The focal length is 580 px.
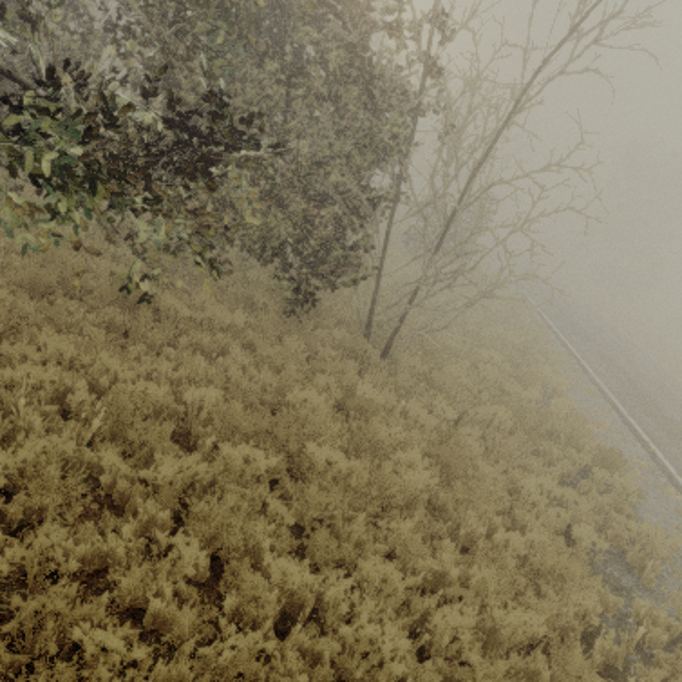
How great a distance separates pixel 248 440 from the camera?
6.61 metres

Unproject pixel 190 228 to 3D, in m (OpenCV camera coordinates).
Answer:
(-1.84, -1.37, 7.46)

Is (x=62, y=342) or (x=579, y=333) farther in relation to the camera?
(x=579, y=333)

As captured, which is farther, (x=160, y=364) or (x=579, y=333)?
(x=579, y=333)

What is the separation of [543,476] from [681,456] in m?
7.44

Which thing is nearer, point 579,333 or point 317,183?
point 317,183

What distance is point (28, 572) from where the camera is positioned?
13.9 ft

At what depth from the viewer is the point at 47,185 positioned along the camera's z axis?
5.69 metres

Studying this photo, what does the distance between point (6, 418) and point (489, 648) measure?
508cm

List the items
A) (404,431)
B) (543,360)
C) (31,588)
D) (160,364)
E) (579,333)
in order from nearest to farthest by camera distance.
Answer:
(31,588), (160,364), (404,431), (543,360), (579,333)

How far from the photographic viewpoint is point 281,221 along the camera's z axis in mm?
10290

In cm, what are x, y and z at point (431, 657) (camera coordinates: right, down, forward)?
(83, 289, 504)

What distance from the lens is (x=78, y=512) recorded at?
5.12m

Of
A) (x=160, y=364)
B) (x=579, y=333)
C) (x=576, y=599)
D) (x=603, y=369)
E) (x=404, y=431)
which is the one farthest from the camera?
(x=579, y=333)

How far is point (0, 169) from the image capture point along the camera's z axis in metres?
10.8

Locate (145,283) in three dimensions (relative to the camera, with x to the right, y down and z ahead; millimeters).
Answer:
(-2167, -624, 6739)

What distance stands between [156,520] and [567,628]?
15.2 feet

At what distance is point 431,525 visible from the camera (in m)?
7.11

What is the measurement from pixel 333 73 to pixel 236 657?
9284 mm

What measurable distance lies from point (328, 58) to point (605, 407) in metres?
11.7

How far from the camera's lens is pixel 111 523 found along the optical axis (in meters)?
4.88

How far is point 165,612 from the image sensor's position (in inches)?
172

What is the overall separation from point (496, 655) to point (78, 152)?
6.76m
